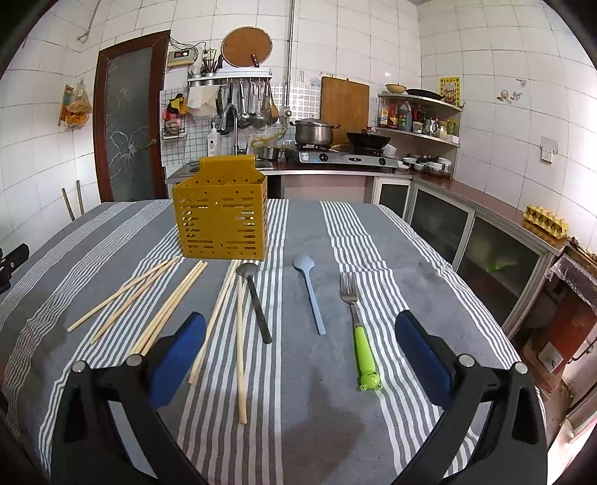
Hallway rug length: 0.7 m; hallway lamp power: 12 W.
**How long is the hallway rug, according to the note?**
0.7 m

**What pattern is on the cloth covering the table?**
Grey and white stripes

**Depth reading at the spot at pixel (322, 170)? Tell me briefly.**
The spot at pixel (322, 170) sits about 117 cm away.

**need distance the striped cloth seen at (373, 239) to the spot at pixel (409, 260)
Tell me briefly.**
About 9 cm apart.

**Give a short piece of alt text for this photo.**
A robot gripper faces a kitchen table set with utensils and a yellow basket.

**Quick sanity check: the striped cloth seen at (373, 239) more than 20 cm out from the camera? (Y/N)**
Y

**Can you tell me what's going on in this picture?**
A gripper with dark blue pads is held over a table with chopsticks, spoons, a fork and a yellow holder, with a tiled kitchen behind it.

